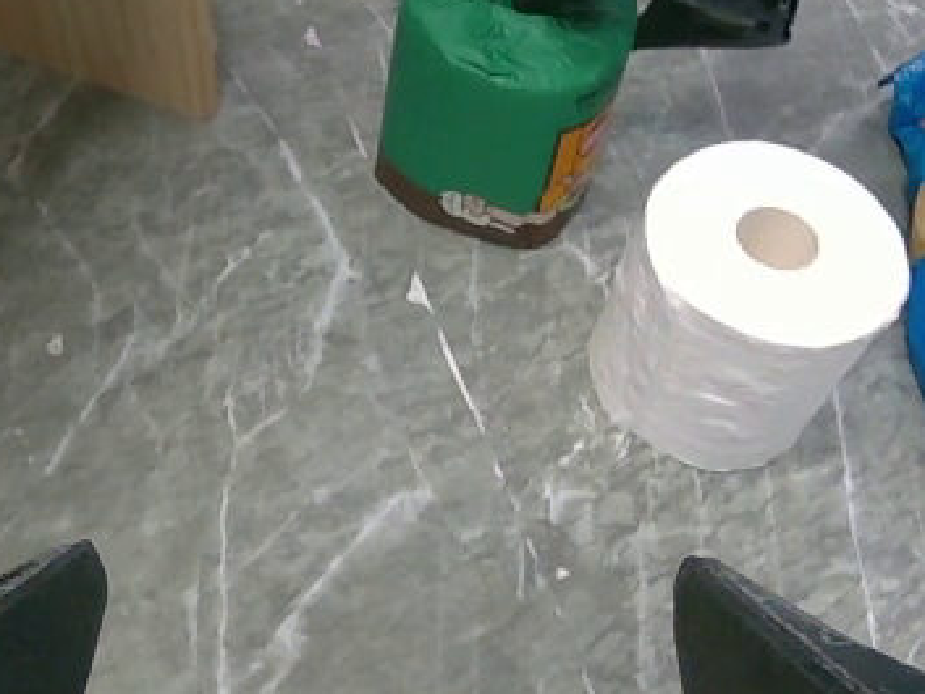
**If someone at the camera is told to take the rightmost of the two, which do they pick, the green-wrapped paper towel roll @ column 499, row 95 or the white roll @ column 761, row 276?**
the white roll

**If the photo is rotated 90 degrees clockwise, which ends up farther right: the green-wrapped paper towel roll @ column 499, row 95 or the white roll @ column 761, row 276?**
the green-wrapped paper towel roll

**A person stands in front of the camera, facing it. Which of their hands, right or left, is nearer to the white roll @ column 761, row 276?**
left

